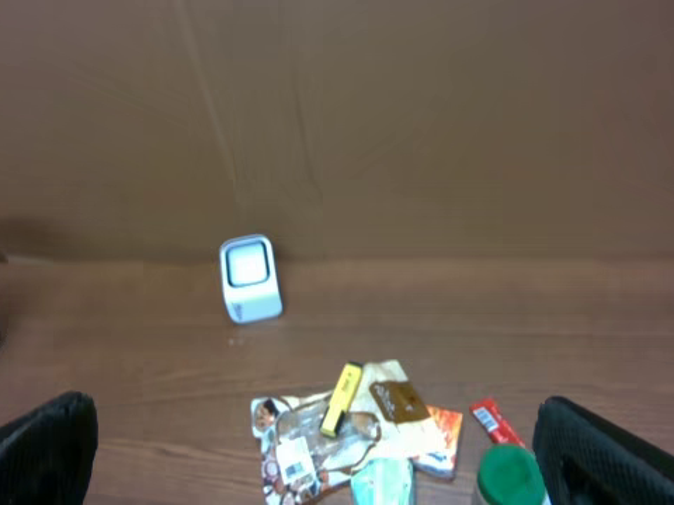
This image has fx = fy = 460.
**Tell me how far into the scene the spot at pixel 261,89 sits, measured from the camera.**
0.658 metres.

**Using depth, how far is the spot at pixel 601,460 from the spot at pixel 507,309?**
0.691 metres.

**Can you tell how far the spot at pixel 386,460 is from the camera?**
0.539 metres.

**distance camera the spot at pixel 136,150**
0.764 metres.

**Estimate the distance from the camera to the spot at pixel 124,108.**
0.712 metres.

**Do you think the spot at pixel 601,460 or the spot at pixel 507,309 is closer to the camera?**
The spot at pixel 601,460.

